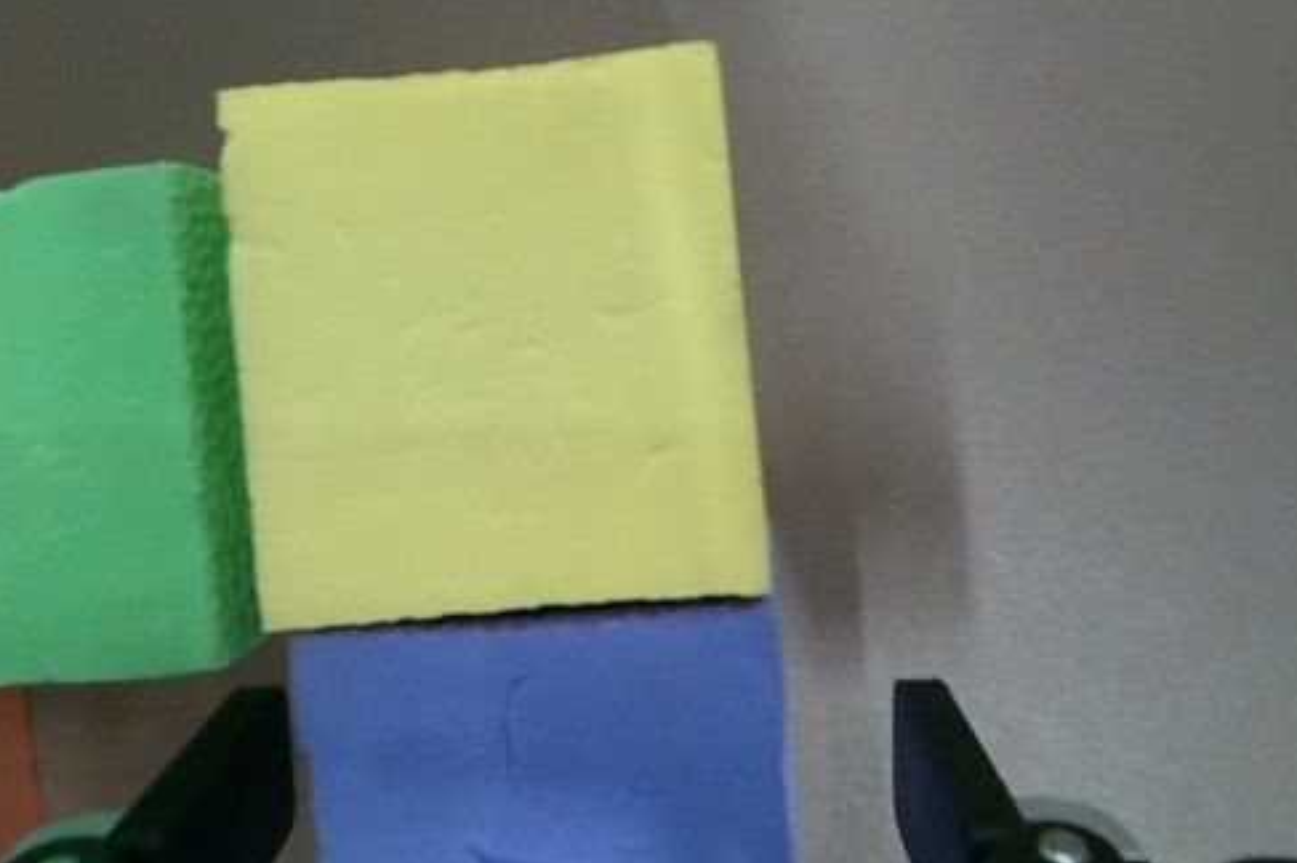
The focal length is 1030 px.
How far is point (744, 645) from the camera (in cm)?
11.9
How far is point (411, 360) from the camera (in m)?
0.12
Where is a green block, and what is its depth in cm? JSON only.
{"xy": [3, 462], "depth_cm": 12.3}
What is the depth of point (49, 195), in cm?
12.2
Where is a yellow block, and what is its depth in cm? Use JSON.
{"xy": [488, 342], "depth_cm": 11.8}
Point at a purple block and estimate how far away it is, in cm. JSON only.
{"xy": [547, 781], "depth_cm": 12.0}
